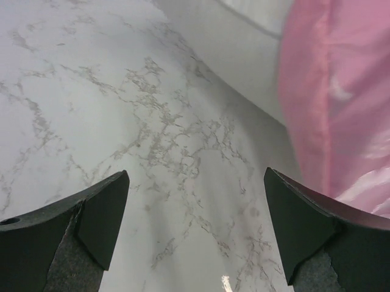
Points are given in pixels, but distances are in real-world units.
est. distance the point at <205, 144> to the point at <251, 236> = 13.8 cm
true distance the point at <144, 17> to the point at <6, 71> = 27.4 cm
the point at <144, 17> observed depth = 49.6 cm
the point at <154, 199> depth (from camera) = 29.1 cm
